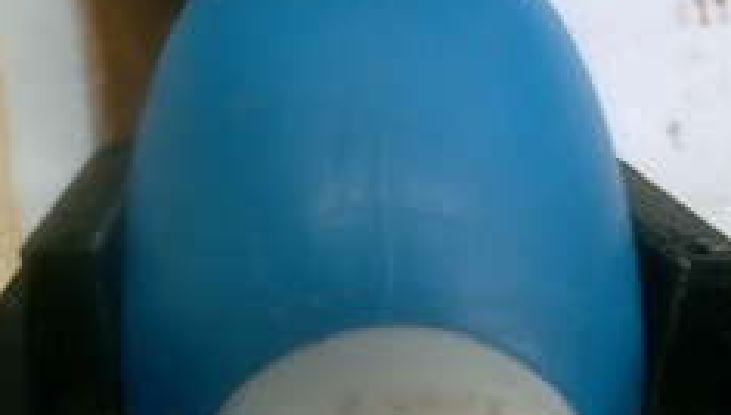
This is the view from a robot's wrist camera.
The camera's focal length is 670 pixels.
Give the 3D distance separating the rounded blue plastic bottle at column 376, row 190 and pixel column 704, row 48. Measure in inches. Answer in JSON.
=> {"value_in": 15.9}
How far apart are pixel column 13, row 60 and pixel column 531, row 178 in real space, point to point in inches? Answer in JSON.
=> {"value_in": 16.9}
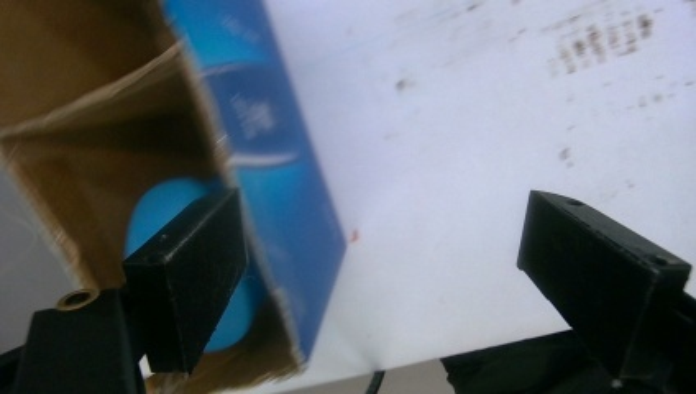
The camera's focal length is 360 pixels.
Give the 3D distance separating the open-topped blue cardboard box at column 279, row 189 and pixel column 325, row 27. Measure in inches. Answer in JSON.
=> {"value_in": 6.0}
How far apart are pixel column 71, row 25 and pixel column 196, row 230 in real space, point to point in inches? Answer in JSON.
=> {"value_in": 8.7}
